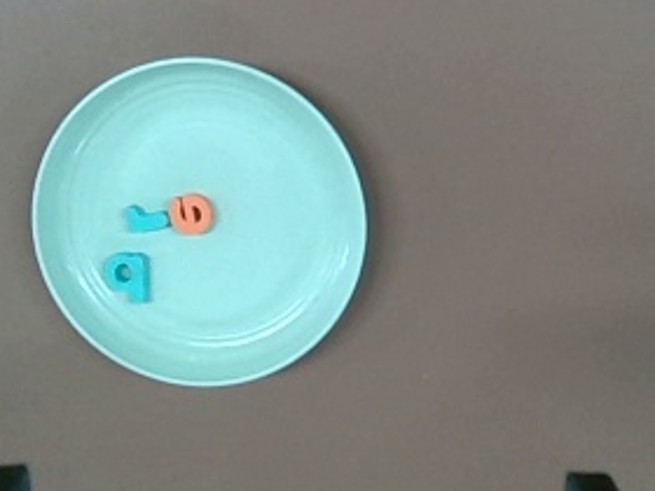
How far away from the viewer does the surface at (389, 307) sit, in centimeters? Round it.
57 centimeters
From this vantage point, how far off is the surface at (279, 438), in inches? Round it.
23 inches
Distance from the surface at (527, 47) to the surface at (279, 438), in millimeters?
290 millimeters
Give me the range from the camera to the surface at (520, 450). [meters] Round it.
0.58 meters
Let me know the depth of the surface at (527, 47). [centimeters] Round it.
52 centimeters
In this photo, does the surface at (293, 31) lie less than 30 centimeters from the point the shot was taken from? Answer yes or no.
no
